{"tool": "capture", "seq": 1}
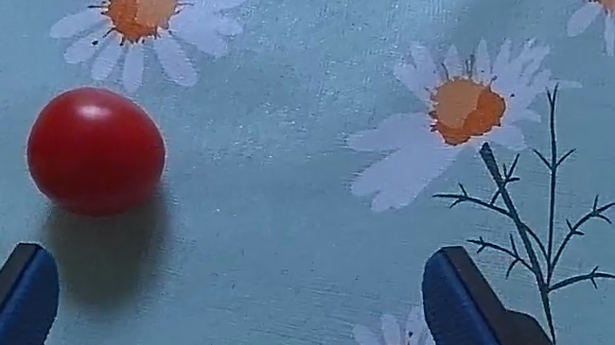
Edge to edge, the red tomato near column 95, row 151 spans 3.3 centimeters.
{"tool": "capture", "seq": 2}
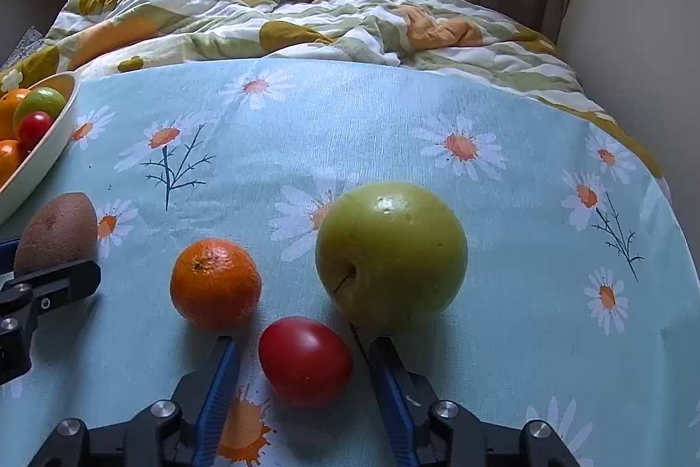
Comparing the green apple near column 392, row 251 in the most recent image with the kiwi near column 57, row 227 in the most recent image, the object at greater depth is the kiwi.
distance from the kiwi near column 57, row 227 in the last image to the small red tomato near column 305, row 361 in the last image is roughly 13.1 centimeters
